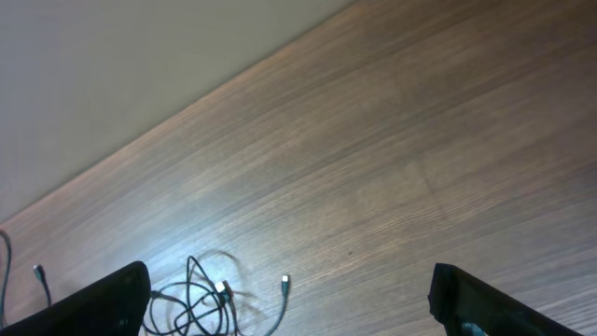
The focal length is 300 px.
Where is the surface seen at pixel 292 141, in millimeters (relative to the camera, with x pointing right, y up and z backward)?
(-4, 42, -492)

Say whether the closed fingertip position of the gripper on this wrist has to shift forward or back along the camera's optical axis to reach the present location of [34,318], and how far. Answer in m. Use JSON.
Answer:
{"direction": "back", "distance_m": 0.035}

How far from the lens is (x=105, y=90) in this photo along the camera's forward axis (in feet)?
1.555

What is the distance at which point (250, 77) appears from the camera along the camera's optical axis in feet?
1.796

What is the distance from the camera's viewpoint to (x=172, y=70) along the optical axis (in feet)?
1.624

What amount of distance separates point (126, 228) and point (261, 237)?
0.896 feet

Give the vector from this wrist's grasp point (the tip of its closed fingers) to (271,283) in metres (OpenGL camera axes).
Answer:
(-0.034, -0.137, -0.355)

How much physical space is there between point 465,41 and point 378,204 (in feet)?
0.903

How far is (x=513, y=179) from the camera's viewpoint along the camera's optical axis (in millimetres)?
385

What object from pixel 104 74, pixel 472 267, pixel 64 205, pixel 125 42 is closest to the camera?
pixel 472 267

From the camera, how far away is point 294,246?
1.482 feet

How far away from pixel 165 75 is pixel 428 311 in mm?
522

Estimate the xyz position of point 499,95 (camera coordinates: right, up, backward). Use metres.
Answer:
(0.282, 0.099, -0.413)

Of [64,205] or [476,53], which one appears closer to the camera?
[476,53]

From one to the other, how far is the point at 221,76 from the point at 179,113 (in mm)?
112

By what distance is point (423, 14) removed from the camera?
0.474 meters

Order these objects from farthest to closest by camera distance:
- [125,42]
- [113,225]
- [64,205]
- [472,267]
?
1. [64,205]
2. [113,225]
3. [125,42]
4. [472,267]

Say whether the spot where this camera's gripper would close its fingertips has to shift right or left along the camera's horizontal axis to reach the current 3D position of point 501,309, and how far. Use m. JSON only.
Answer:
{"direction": "right", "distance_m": 0.046}

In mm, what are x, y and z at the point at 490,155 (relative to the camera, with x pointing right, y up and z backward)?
(260, 16, -400)

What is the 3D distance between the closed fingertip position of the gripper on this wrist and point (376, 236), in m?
0.350

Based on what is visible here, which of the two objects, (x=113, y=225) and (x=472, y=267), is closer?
(x=472, y=267)

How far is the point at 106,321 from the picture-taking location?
74 mm

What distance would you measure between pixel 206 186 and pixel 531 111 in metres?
0.494

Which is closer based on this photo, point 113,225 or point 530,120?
point 530,120

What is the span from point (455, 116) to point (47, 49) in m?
0.551

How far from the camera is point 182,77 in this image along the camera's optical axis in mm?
518

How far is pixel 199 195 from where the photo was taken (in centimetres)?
52.3
